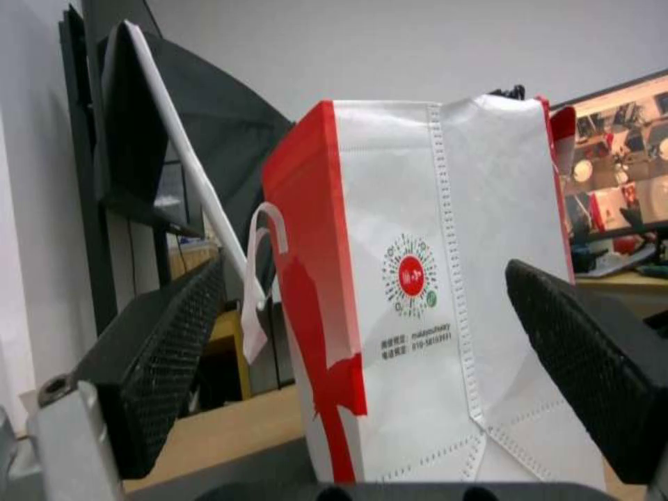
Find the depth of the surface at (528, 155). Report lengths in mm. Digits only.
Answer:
287
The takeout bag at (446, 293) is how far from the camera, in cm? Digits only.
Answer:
25.2
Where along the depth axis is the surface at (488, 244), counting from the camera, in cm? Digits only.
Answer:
26.7
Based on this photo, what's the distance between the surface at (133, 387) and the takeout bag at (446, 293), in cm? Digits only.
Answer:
22.0
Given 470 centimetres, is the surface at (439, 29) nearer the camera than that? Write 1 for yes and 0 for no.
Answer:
1
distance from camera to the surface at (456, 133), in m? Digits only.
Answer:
0.268
